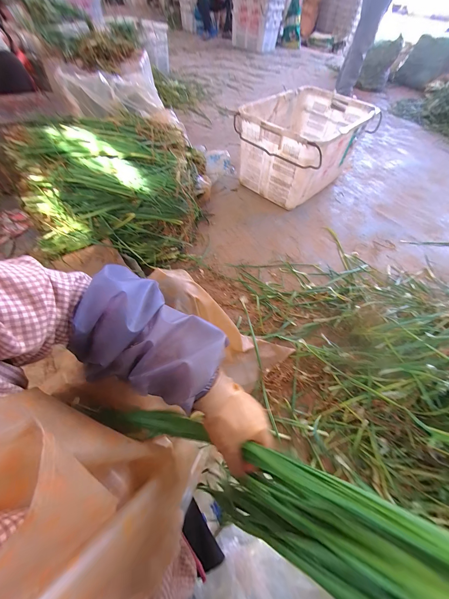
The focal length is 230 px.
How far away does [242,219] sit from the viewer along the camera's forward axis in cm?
119.4

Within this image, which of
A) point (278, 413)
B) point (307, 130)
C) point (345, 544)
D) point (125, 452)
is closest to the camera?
point (345, 544)

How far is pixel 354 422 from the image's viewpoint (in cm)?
64.2

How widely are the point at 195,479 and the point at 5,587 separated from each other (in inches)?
12.97

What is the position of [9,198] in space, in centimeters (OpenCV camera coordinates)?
(-106.9, -50.3, 112.3)

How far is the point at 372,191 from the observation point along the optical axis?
56.29 inches

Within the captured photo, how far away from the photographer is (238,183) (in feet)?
4.376

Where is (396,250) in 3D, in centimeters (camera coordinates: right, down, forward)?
(84.8, -24.2, 111.4)

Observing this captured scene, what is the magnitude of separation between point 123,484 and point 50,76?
1.856m

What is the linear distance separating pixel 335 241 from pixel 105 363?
3.820 ft

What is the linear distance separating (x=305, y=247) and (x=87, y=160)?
3.047 ft

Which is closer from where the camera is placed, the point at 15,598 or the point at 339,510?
the point at 15,598

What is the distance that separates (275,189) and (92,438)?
1312 millimetres

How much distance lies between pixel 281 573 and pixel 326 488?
42.5 centimetres

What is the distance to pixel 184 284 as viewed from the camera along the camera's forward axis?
1.265ft

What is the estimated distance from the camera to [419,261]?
1.087m

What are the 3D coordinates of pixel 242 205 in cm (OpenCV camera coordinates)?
(9.9, -52.8, 127.0)

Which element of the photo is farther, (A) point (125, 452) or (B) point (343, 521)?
(A) point (125, 452)

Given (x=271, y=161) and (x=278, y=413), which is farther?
(x=271, y=161)

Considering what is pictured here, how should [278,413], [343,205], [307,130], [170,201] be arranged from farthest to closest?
[307,130]
[343,205]
[170,201]
[278,413]

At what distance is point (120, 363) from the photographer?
262 millimetres

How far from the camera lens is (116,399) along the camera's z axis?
34.0 cm

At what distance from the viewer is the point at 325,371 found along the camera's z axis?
2.347 ft
